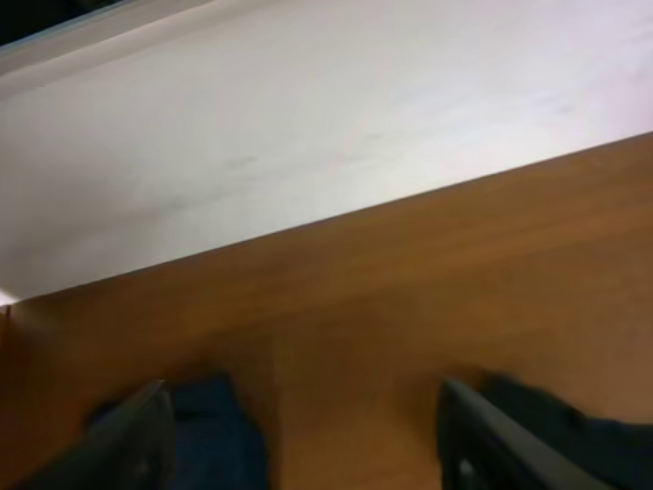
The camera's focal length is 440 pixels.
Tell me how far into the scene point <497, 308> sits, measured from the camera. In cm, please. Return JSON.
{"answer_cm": 59.0}
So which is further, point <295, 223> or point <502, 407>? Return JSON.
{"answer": "point <295, 223>"}
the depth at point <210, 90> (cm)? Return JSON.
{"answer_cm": 50.0}
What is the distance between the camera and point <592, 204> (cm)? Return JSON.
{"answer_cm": 64.0}
